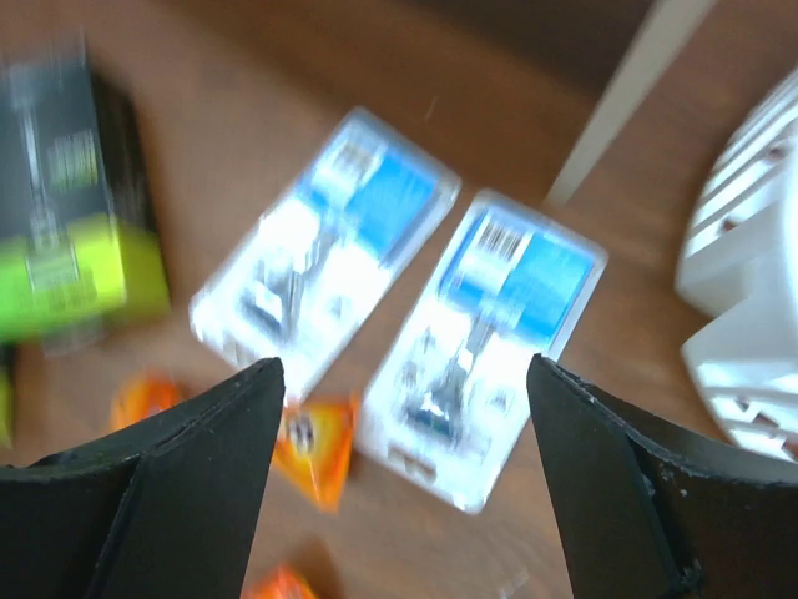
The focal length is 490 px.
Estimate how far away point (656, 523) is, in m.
0.072
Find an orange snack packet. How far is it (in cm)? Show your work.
Position in the image: (317, 431)
Endpoints: (305, 494), (321, 401)
Apparent size = √((321 − 305)² + (494 − 401)²) = 94 px
Actual size ≈ 5.8 cm
Distance from the camera = focal length × actual size / apparent size = 490 × 5.8 / 94 = 30.2 cm
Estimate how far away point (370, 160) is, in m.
0.348
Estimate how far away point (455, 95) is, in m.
0.372
